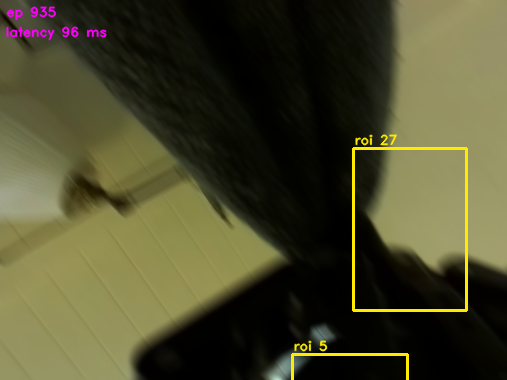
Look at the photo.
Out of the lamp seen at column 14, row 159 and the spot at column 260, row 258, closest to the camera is the lamp seen at column 14, row 159.
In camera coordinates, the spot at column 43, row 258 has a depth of 961 mm.
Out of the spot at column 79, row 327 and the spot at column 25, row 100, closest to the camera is the spot at column 25, row 100.
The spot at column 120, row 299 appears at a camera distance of 1006 mm.
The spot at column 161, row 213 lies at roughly 1060 mm from the camera.
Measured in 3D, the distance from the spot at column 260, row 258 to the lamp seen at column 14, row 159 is 672 mm.
